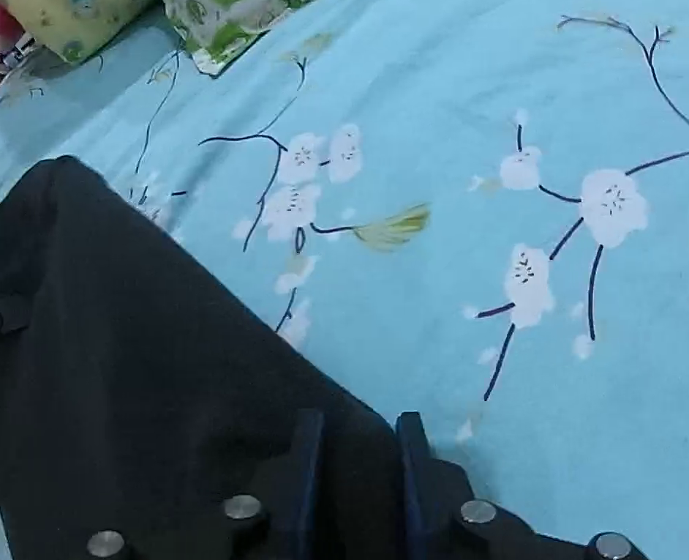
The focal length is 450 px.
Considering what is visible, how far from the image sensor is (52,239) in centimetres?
20.1

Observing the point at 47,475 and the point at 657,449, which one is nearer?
the point at 657,449

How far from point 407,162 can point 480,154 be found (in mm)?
28

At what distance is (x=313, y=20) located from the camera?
254 mm

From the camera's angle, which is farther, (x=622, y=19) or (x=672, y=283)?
(x=622, y=19)

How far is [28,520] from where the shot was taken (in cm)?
13.6

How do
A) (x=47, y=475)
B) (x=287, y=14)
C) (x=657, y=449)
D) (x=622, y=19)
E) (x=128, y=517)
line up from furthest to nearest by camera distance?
1. (x=287, y=14)
2. (x=622, y=19)
3. (x=47, y=475)
4. (x=128, y=517)
5. (x=657, y=449)

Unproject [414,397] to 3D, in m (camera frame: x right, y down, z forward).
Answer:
(0.020, 0.034, 0.127)

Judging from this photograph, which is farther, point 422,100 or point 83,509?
point 422,100

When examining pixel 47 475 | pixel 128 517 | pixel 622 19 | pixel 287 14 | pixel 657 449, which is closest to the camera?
pixel 657 449

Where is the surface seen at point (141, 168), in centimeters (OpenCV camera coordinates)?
(-12.5, -7.0, 25.3)

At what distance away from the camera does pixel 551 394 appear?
112 mm

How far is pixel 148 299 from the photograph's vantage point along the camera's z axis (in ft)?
0.51

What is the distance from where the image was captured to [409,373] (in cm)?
13.1

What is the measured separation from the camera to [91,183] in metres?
0.21

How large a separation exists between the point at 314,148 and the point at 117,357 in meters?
0.12

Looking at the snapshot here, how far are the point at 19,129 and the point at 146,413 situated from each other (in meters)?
0.38

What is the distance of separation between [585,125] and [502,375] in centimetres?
10.3

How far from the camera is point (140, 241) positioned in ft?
0.57

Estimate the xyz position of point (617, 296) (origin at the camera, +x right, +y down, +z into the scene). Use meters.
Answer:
(0.081, 0.004, 0.116)

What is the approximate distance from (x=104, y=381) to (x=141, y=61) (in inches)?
12.40

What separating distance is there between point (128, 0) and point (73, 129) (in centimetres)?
14.2

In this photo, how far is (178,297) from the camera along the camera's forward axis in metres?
0.15
